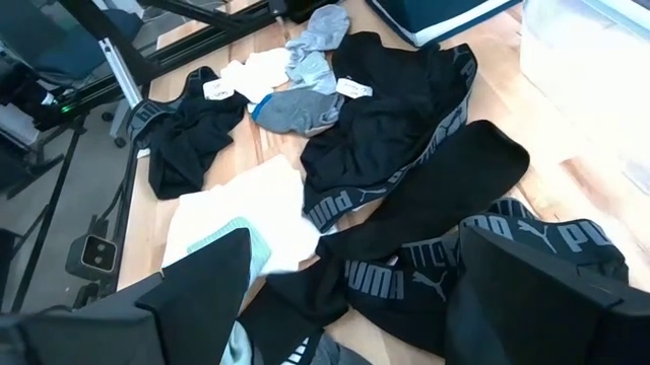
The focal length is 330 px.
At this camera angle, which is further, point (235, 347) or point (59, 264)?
point (59, 264)

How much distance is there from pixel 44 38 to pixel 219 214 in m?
2.796

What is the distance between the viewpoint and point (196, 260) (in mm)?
79

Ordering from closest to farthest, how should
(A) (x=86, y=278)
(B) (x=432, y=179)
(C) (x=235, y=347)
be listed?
1. (C) (x=235, y=347)
2. (B) (x=432, y=179)
3. (A) (x=86, y=278)

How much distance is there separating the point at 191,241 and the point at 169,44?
546 mm

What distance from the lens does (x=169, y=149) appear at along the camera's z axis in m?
0.493

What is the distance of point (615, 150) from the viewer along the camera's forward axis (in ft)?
1.013

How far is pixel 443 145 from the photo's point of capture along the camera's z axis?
1.200 feet

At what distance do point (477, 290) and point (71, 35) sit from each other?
2943 millimetres

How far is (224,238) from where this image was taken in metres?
0.094

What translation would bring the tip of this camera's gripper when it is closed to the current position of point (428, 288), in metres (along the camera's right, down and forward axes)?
(0.073, 0.073, 0.173)

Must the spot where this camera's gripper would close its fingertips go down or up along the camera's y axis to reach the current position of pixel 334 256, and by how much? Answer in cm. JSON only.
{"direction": "down", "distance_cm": 5.4}

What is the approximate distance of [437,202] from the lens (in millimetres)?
337

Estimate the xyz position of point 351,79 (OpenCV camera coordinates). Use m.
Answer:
(0.030, -0.150, 0.479)

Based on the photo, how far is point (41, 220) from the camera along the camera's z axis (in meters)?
2.089

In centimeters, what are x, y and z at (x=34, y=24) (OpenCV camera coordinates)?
(-211.4, -112.1, 231.7)

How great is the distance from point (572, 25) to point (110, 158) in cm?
258.9

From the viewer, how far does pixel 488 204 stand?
12.70 inches

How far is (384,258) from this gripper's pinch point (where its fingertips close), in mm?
205

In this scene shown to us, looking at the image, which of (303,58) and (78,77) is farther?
(78,77)

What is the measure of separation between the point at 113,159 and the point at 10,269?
32.78 inches

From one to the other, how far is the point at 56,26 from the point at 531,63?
10.078 ft

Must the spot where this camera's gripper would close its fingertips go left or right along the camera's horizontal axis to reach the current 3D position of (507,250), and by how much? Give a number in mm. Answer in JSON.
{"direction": "right", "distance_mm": 35}

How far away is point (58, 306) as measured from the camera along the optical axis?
1622mm

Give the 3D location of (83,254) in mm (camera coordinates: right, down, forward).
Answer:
(-308, 90, 404)

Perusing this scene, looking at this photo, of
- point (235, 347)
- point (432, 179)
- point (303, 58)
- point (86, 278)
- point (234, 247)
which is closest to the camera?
point (234, 247)

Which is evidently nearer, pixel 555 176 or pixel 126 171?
pixel 555 176
